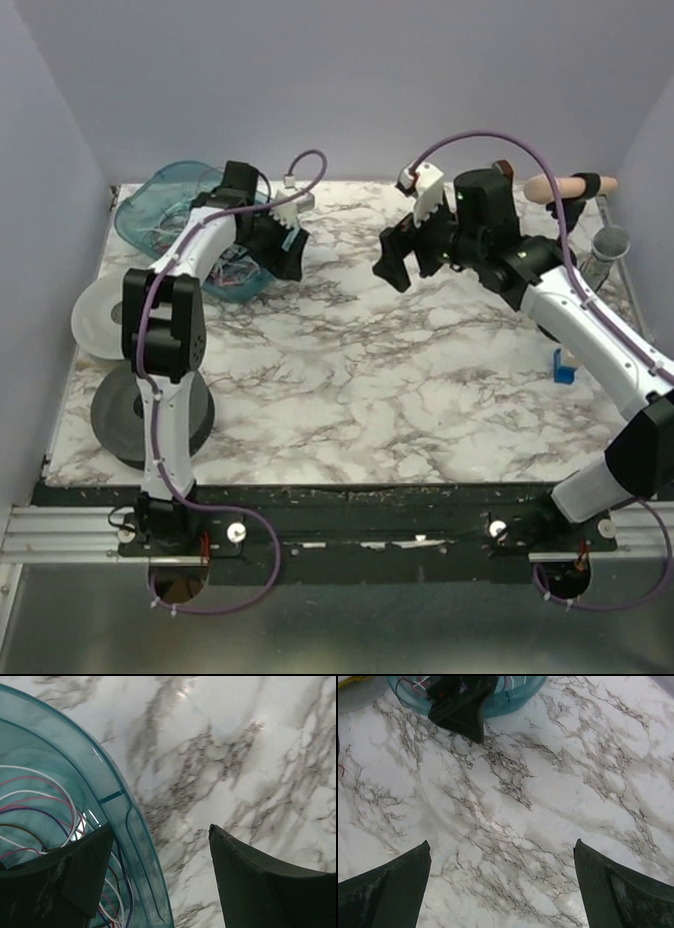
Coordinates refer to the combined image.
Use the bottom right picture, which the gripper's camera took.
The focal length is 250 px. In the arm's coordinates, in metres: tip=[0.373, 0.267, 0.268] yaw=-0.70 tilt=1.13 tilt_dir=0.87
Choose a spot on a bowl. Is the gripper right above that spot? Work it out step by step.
Bowl: pixel (523, 687)
Where the gripper would land: (510, 869)
Error right in the image ≈ 0.024 m
Error up in the image ≈ 0.271 m
Image right, in the arm's axes = (cos(yaw), sin(yaw)) = (cos(-0.70), sin(-0.70)) = (0.765, -0.644)
Image up, in the arm's axes = (-sin(yaw), cos(yaw)) = (0.644, 0.765)
Move = error right × image right + error up × image up = 0.024 × (0.765, -0.644) + 0.271 × (0.644, 0.765) = (0.193, 0.192) m
Target = tip + move = (0.373, 0.267) + (0.193, 0.192) = (0.566, 0.459) m
Distance to move = √(0.193² + 0.192²) = 0.272 m
Lined up (within 0.02 m)? 0.272 ≥ 0.02, so no
